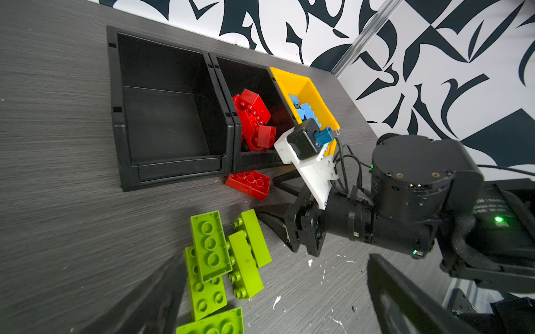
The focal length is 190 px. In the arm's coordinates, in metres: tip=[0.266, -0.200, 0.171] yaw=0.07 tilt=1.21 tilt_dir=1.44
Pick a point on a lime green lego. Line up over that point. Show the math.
Lime green lego: at (214, 265)
Going straight down, the gripper lands at: (205, 296)
Gap right in the image ≈ 0.001 m
Gap up in the image ≈ 0.025 m
Image right, in the arm's axes = (cos(yaw), sin(yaw)) = (cos(0.07), sin(0.07)) = (0.998, 0.070)
Image up, in the arm's axes = (-sin(yaw), cos(yaw)) = (-0.070, 0.998)
Move = gap right * image right + gap up * image up = 0.001 * (0.998, 0.070) + 0.025 * (-0.070, 0.998) = (-0.001, 0.025) m
Target = tip + move = (0.266, -0.200) + (-0.001, 0.025) = (0.265, -0.175) m
Distance to move = sqrt((-0.001)^2 + 0.025^2) = 0.025 m
Lined up to begin with (within 0.02 m)? 0.025 >= 0.02, so no
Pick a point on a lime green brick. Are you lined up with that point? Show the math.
Lime green brick: at (246, 280)
Going straight down, the gripper lands at: (205, 296)
Gap right in the image ≈ 0.037 m
Gap up in the image ≈ 0.014 m
Image right, in the arm's axes = (cos(yaw), sin(yaw)) = (cos(0.07), sin(0.07)) = (0.998, 0.070)
Image up, in the arm's axes = (-sin(yaw), cos(yaw)) = (-0.070, 0.998)
Move = gap right * image right + gap up * image up = 0.037 * (0.998, 0.070) + 0.014 * (-0.070, 0.998) = (0.036, 0.017) m
Target = tip + move = (0.266, -0.200) + (0.036, 0.017) = (0.302, -0.183) m
Distance to move = sqrt(0.036^2 + 0.017^2) = 0.040 m
Lined up (within 0.02 m)? 0.040 >= 0.02, so no
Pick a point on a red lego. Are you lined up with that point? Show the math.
Red lego: at (249, 182)
Going straight down, the gripper lands at: (205, 296)
Gap right in the image ≈ 0.033 m
Gap up in the image ≈ 0.133 m
Image right, in the arm's axes = (cos(yaw), sin(yaw)) = (cos(0.07), sin(0.07)) = (0.998, 0.070)
Image up, in the arm's axes = (-sin(yaw), cos(yaw)) = (-0.070, 0.998)
Move = gap right * image right + gap up * image up = 0.033 * (0.998, 0.070) + 0.133 * (-0.070, 0.998) = (0.024, 0.135) m
Target = tip + move = (0.266, -0.200) + (0.024, 0.135) = (0.290, -0.065) m
Distance to move = sqrt(0.024^2 + 0.135^2) = 0.137 m
Lined up (within 0.02 m)? 0.137 >= 0.02, so no
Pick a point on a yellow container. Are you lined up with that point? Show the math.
Yellow container: at (296, 85)
Going straight down, the gripper lands at: (205, 296)
Gap right in the image ≈ 0.112 m
Gap up in the image ≈ 0.386 m
Image right, in the arm's axes = (cos(yaw), sin(yaw)) = (cos(0.07), sin(0.07)) = (0.998, 0.070)
Image up, in the arm's axes = (-sin(yaw), cos(yaw)) = (-0.070, 0.998)
Move = gap right * image right + gap up * image up = 0.112 * (0.998, 0.070) + 0.386 * (-0.070, 0.998) = (0.085, 0.393) m
Target = tip + move = (0.266, -0.200) + (0.085, 0.393) = (0.351, 0.193) m
Distance to move = sqrt(0.085^2 + 0.393^2) = 0.402 m
Lined up (within 0.02 m)? 0.402 >= 0.02, so no
